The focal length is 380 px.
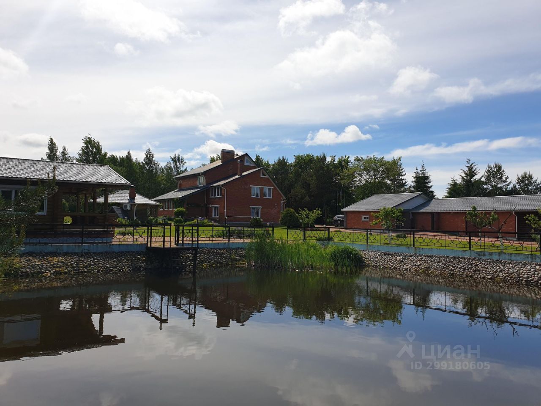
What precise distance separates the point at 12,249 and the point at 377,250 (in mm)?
20897

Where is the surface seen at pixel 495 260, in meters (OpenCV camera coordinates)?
(11.12, 2.84, 18.80)

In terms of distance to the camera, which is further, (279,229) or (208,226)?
(279,229)

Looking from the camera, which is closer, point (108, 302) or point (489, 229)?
point (108, 302)

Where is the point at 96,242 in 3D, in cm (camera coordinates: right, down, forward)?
(-913, 210, 1994)

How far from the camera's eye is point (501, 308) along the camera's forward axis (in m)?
13.1

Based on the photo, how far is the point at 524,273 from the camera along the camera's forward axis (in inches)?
695

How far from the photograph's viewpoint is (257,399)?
6559 mm

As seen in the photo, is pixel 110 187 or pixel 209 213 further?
pixel 209 213

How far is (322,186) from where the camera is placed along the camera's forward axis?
56.3m

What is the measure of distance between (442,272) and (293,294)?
9.68 metres

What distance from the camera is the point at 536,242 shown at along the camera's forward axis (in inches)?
922

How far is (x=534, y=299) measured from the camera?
1461 cm

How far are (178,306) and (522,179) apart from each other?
6622cm

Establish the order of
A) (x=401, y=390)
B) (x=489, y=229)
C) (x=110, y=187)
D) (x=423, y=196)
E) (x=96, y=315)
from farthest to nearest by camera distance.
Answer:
(x=423, y=196)
(x=489, y=229)
(x=110, y=187)
(x=96, y=315)
(x=401, y=390)

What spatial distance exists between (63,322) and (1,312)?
2480mm

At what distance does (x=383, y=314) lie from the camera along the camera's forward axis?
12445 mm

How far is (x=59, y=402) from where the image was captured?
20.6 ft

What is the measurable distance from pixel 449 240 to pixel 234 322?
16.7 meters

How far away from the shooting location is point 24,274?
1688 cm

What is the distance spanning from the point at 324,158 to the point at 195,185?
20.6 meters

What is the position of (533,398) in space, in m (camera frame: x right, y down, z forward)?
(4.61, 3.43, 6.67)

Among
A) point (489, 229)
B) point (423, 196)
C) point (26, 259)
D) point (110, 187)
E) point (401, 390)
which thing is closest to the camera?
point (401, 390)
